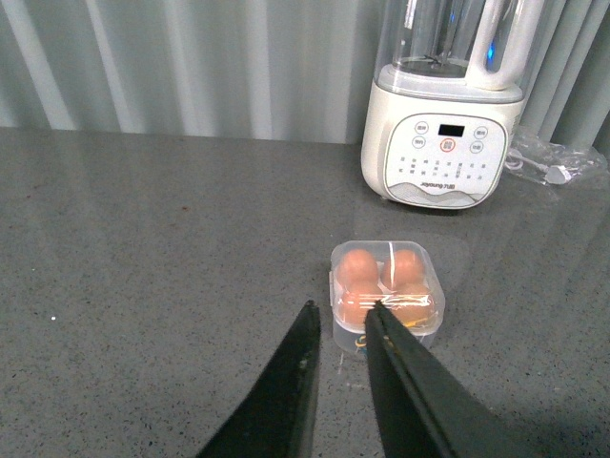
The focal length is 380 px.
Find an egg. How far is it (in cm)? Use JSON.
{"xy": [403, 267], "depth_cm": 37.1}
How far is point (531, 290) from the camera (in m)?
0.433
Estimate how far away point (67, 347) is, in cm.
34.4
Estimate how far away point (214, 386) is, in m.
0.316
